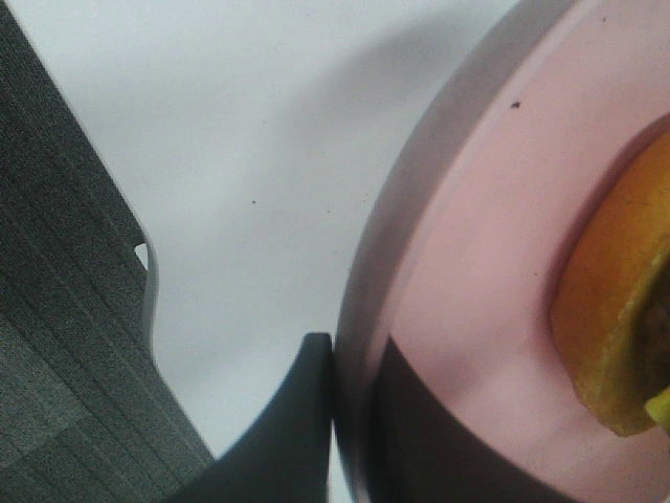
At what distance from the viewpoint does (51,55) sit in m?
0.17

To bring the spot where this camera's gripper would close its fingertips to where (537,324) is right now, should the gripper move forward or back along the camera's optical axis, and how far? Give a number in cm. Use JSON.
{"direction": "forward", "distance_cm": 3.2}

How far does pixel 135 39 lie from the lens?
179 mm

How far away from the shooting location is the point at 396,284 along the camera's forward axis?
8.5cm

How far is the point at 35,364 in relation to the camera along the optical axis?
2.725ft

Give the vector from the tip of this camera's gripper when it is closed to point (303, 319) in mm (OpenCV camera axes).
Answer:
(-15, 9, 126)

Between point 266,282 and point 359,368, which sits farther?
point 266,282

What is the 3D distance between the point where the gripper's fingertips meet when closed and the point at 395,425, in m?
0.04

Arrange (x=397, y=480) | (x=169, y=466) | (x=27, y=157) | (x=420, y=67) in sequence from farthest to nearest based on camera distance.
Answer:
(x=169, y=466), (x=27, y=157), (x=420, y=67), (x=397, y=480)

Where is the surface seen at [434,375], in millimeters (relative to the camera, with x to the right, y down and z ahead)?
(26, 37, 135)

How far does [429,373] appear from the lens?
13.3 centimetres

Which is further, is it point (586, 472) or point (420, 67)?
point (420, 67)

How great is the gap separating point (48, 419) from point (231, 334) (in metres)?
0.81

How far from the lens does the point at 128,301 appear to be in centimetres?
87.8

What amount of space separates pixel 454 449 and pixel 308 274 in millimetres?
169

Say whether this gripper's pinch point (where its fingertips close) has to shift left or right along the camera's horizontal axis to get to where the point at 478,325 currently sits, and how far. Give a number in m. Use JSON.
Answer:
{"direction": "right", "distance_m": 0.038}

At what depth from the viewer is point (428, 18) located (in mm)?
224

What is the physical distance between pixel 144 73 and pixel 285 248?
0.09 meters

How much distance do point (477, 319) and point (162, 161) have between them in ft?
0.41

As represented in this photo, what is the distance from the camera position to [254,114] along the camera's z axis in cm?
20.5

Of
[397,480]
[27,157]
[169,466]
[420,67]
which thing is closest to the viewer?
[397,480]

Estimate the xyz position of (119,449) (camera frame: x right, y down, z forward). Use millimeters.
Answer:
(-386, 387, 947)

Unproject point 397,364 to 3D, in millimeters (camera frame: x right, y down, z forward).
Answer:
(11, 24, 96)

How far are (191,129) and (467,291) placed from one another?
0.12m

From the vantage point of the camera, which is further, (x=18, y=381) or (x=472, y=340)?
(x=18, y=381)

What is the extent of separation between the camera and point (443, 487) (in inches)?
2.51
